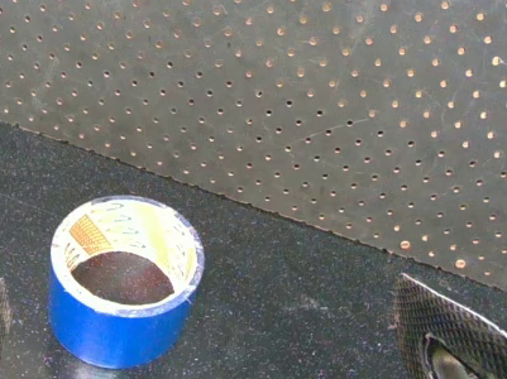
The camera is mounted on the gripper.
Q1. A person stands in front of the camera, facing it. Which of their hands, right or left, is farther from the tape roll?
A1. Left.

Q2. Hooking the tape roll and towing it leftward across the picture would take it which way, away from the centre or toward the centre?
A2. Away from the centre.

